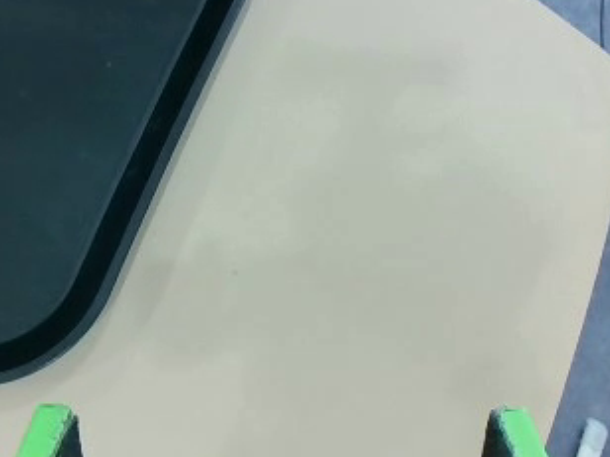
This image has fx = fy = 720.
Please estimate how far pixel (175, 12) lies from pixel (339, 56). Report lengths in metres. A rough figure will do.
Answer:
Around 0.08 m.
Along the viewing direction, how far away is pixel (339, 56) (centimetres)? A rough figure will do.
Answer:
Around 33 cm.
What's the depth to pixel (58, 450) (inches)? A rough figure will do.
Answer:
Maybe 5 in.
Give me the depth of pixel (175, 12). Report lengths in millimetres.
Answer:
Estimated at 299 mm.
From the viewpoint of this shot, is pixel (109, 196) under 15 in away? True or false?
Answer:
True.
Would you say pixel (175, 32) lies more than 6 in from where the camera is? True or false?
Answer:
True.
